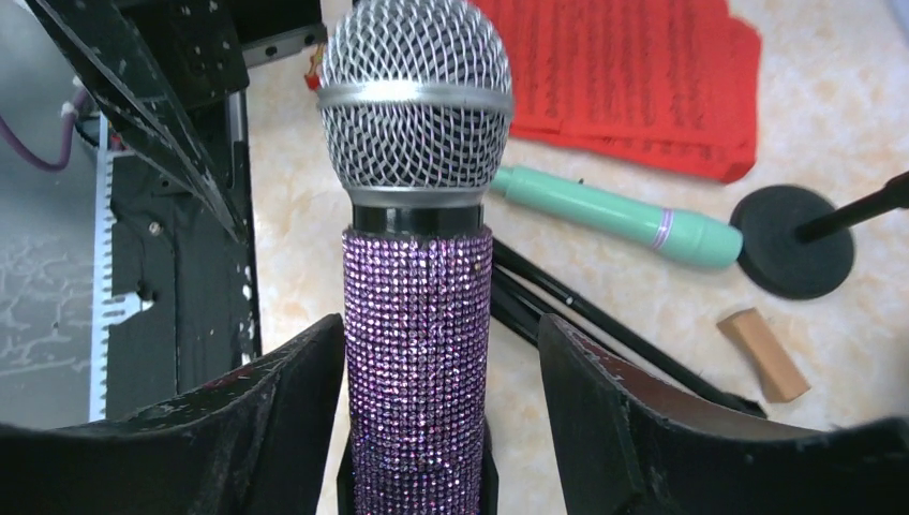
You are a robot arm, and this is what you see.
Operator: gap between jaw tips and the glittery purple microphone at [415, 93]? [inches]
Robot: My estimate: 3.0 in.
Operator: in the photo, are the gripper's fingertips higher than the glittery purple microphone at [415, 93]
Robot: No.
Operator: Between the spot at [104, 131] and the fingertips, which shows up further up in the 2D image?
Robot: In the 2D image, the spot at [104, 131] appears further up.
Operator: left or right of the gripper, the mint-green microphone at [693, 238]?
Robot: The mint-green microphone at [693, 238]? right.
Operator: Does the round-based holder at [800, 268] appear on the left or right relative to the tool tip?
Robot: My answer: right.
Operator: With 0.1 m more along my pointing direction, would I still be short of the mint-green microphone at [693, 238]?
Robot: Yes.
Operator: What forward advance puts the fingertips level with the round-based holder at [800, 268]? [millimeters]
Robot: The round-based holder at [800, 268] is 175 mm ahead.
